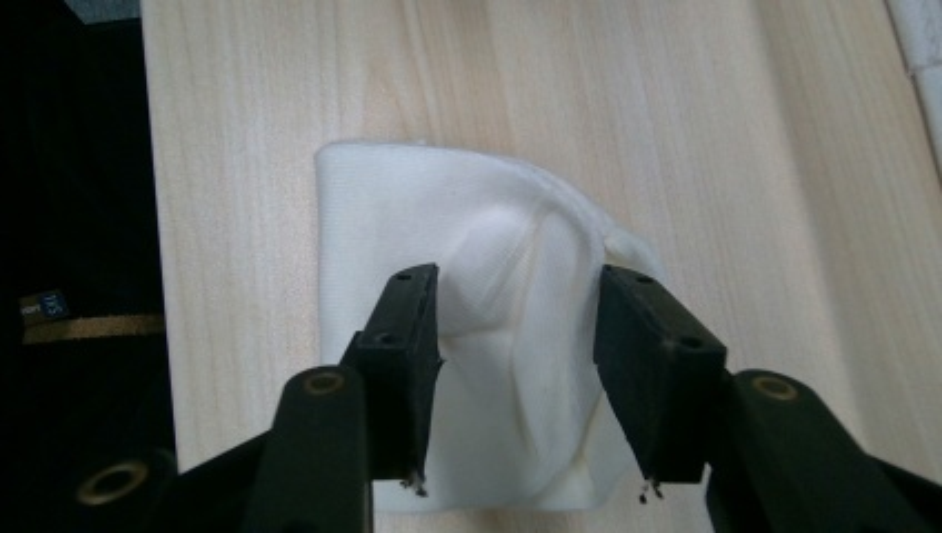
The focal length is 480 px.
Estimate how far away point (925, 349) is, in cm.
13.1
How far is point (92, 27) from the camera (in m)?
0.26
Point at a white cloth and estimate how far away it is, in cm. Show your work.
Location: (463, 209)
Edge pixels: (486, 156), (492, 505)
Span in pixels = sqrt((492 - 486)**2 + (505 - 156)**2) = 349 px
Actual span ~ 8.1 cm
Distance = focal length * actual span / span in pixels = 480 * 8.1 / 349 = 11.1 cm
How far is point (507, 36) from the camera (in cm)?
14.7
